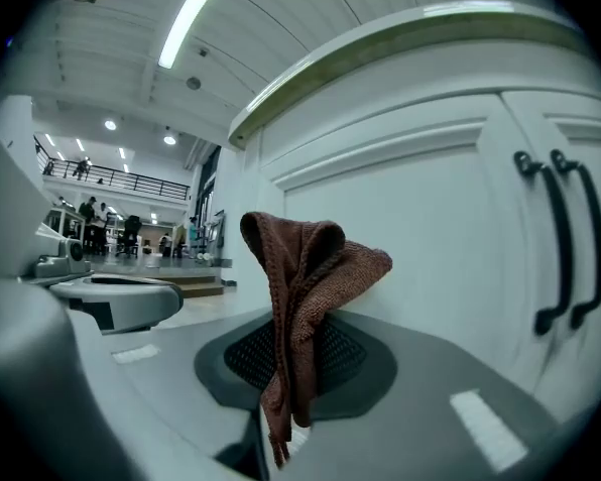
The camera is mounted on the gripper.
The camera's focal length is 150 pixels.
| more distant: the door at [426, 231] or pixel [189, 201] | pixel [189, 201] |
| the cloth at [306, 272] depth value (cm) | 8.7 |
| line length the door at [426, 231] to the cloth at [306, 272] (cm) | 8.7 |
| depth order pixel [190, 201] vs pixel [308, 309] - farther | pixel [190, 201] |
| pixel [397, 188] distance from lens (cm) | 10.1 |
